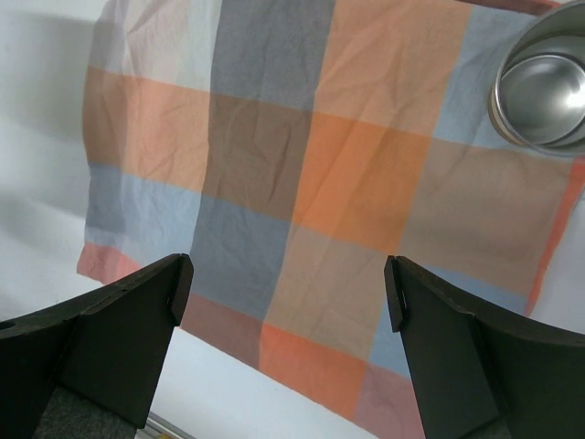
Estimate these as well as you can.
Taking depth into account, the spot at pixel column 327, row 369 and the spot at pixel column 218, row 224 are 178 millimeters apart.
Between the spot at pixel column 150, row 286 and the spot at pixel column 392, row 198, the nearer to the camera turns out to be the spot at pixel column 150, row 286.
Comparing how far the spot at pixel column 377, row 245 and the spot at pixel column 218, row 224 are from the camera, the farther is the spot at pixel column 218, row 224.
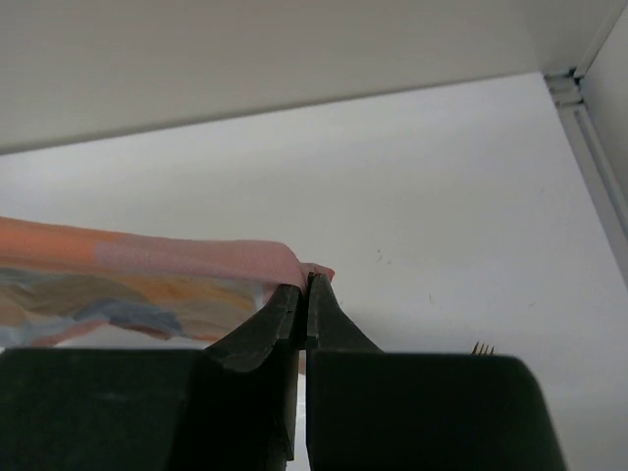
Taking depth into account, the spot at pixel column 501, row 93 and the spot at pixel column 513, row 95 are 18 millimeters apart.
Between the spot at pixel column 230, row 208 and the spot at pixel column 551, row 328, the nearer to the camera turns out to be the spot at pixel column 551, row 328.
Comparing how far the spot at pixel column 501, row 93 and the spot at pixel column 542, row 230 are from the camera, the farther is the spot at pixel column 501, row 93.
